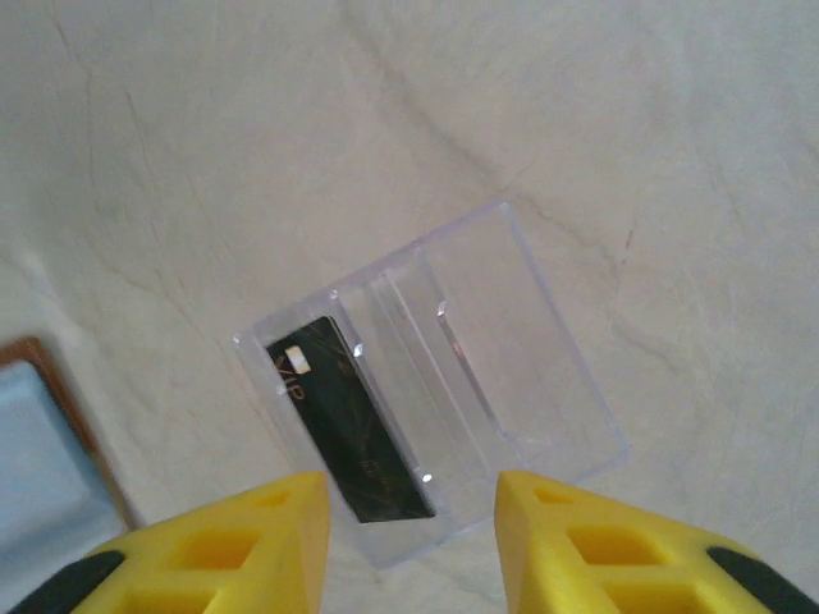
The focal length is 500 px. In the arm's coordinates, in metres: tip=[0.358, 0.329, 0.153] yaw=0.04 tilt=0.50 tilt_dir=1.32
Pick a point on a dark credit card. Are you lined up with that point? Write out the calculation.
Dark credit card: at (352, 416)
Going straight down, the gripper lands at: (370, 406)
Gap right in the image ≈ -0.006 m
Gap up in the image ≈ -0.004 m
Image right, in the arm's axes = (cos(yaw), sin(yaw)) = (cos(0.04), sin(0.04)) = (0.999, 0.040)
Image up, in the arm's axes = (-sin(yaw), cos(yaw)) = (-0.040, 0.999)
Move = gap right · image right + gap up · image up = -0.006 · (0.999, 0.040) + (-0.004) · (-0.040, 0.999) = (-0.006, -0.004) m
New position = tip + move = (0.358, 0.329) + (-0.006, -0.004) = (0.352, 0.325) m
Distance to move = √((-0.006)² + (-0.004)²) = 0.007 m
Lined up (within 0.02 m)? 0.007 < 0.02, so yes
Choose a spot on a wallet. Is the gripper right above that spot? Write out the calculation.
Wallet: at (39, 448)
Going straight down, the gripper lands at: (370, 406)
Gap right in the image ≈ -0.133 m
Gap up in the image ≈ -0.019 m
Image right, in the arm's axes = (cos(yaw), sin(yaw)) = (cos(0.04), sin(0.04)) = (0.999, 0.040)
Image up, in the arm's axes = (-sin(yaw), cos(yaw)) = (-0.040, 0.999)
Move = gap right · image right + gap up · image up = -0.133 · (0.999, 0.040) + (-0.019) · (-0.040, 0.999) = (-0.132, -0.024) m
New position = tip + move = (0.358, 0.329) + (-0.132, -0.024) = (0.226, 0.305) m
Distance to move = √((-0.132)² + (-0.024)²) = 0.134 m
Lined up (within 0.02 m)? 0.134 ≥ 0.02, so no
